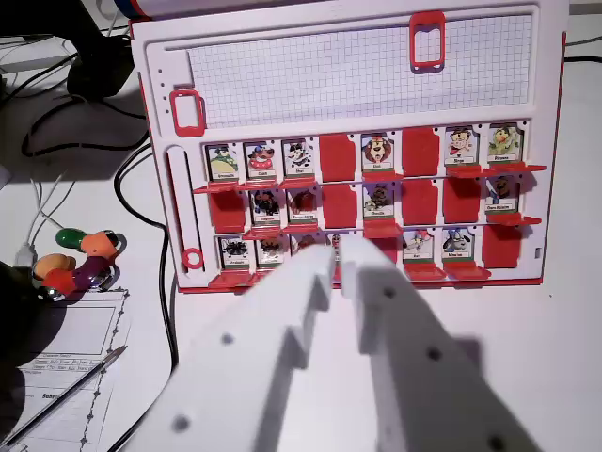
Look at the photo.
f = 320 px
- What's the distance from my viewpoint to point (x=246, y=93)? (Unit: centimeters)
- 25.0 cm.
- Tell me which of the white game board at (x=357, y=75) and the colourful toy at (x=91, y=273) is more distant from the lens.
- The colourful toy.
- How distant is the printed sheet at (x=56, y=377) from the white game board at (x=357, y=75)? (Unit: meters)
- 0.351 m.
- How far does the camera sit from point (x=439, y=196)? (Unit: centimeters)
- 25.8 cm.
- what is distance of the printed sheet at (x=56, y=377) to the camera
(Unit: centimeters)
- 27.8 cm.
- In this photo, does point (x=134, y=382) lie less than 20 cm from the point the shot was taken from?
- No.
